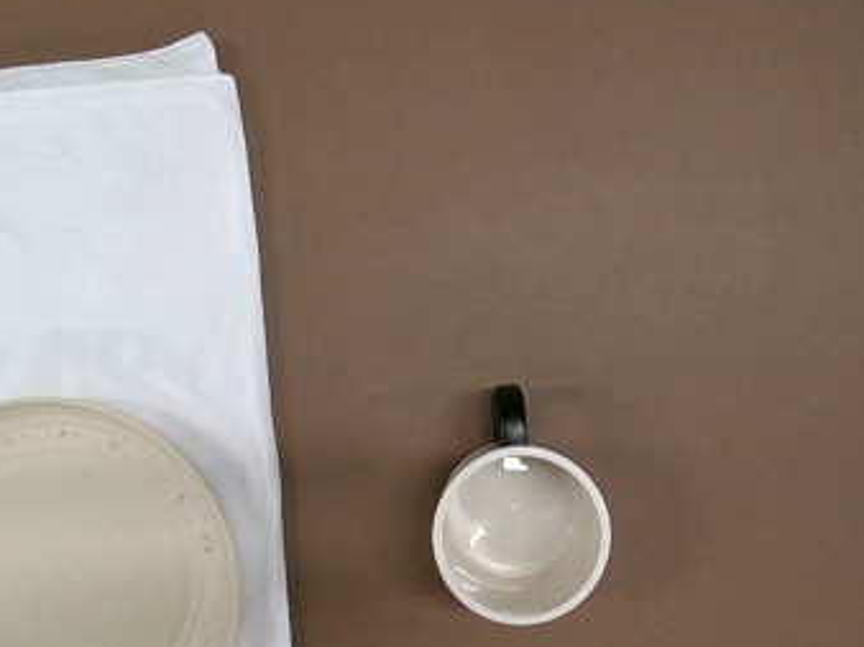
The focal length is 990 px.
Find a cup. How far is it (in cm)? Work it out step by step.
Pixel: (525, 528)
Opposite edges: (481, 612), (562, 455)
Size in the image = sqrt((562 - 481)^2 + (612 - 455)^2) = 177 px
Actual size ≈ 10.1 cm
Depth = focal length * actual size / size in the image = 990 * 10.1 / 177 = 56.5 cm
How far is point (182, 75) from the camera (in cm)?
59.0
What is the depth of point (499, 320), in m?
0.605
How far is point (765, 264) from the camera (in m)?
0.607
